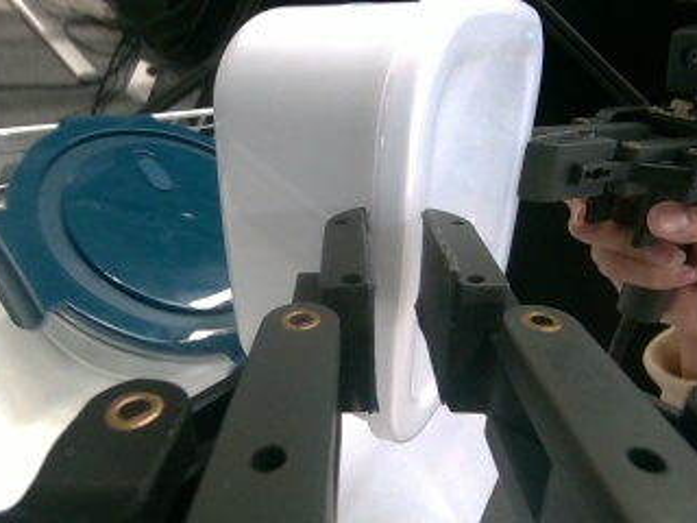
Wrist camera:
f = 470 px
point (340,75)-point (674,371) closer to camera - Point (340,75).
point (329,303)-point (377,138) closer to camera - Point (329,303).
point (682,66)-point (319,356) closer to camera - Point (319,356).
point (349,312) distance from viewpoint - 8.1 cm.
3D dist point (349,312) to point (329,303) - 0.4 cm.
